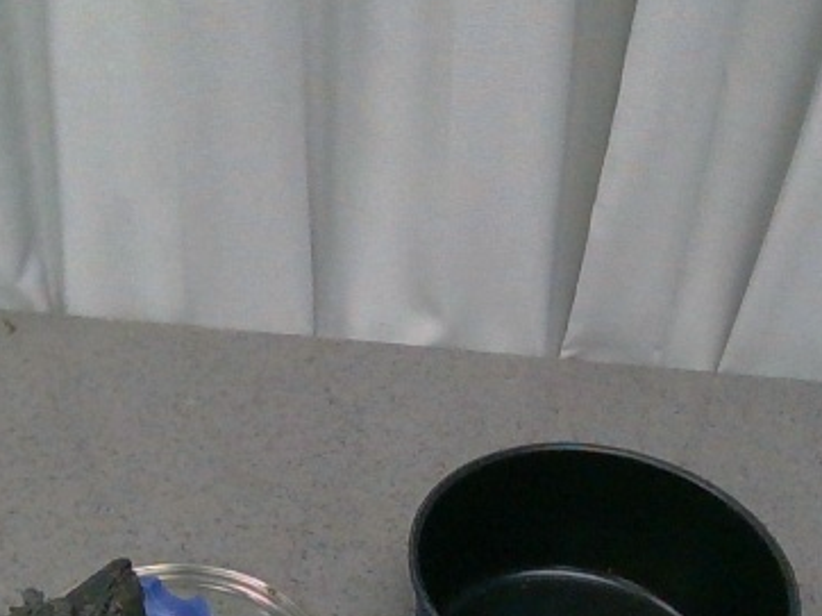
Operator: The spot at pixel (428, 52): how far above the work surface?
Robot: 22.4 cm
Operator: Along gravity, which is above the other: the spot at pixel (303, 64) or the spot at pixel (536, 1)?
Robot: The spot at pixel (536, 1)
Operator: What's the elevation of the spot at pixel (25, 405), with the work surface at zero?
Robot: 0.0 cm
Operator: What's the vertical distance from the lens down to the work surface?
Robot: 34.8 cm
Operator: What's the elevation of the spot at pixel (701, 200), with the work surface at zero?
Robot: 13.7 cm
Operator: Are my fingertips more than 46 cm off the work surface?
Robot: No
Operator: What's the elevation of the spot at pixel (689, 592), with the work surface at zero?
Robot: 2.8 cm
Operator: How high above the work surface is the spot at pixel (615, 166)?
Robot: 16.5 cm
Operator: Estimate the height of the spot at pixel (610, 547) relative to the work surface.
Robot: 3.2 cm
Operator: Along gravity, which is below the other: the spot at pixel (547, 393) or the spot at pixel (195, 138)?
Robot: The spot at pixel (547, 393)
